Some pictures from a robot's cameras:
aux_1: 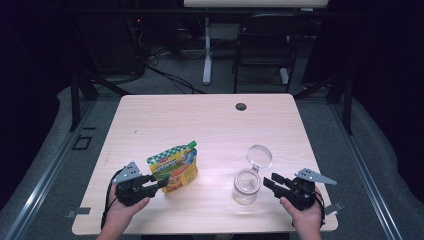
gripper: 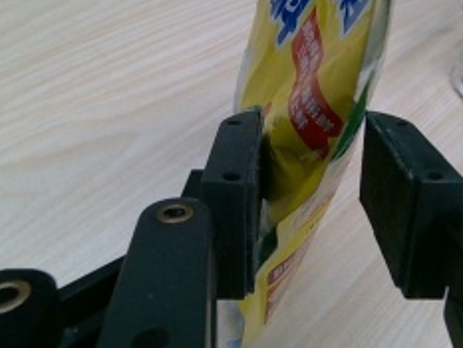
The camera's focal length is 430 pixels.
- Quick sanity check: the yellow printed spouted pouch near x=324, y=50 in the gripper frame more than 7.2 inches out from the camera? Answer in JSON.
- {"value": false}
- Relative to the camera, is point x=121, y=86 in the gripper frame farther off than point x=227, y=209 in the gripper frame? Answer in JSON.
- {"value": true}
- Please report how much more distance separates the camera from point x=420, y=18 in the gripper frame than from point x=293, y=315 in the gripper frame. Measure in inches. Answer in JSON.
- {"value_in": 6.2}
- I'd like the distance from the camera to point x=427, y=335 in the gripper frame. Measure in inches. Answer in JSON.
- {"value_in": 7.1}
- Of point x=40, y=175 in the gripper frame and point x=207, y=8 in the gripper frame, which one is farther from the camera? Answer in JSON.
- {"value": "point x=207, y=8 in the gripper frame"}
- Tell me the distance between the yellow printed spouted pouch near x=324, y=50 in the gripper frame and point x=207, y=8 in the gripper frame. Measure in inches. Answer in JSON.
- {"value_in": 9.7}
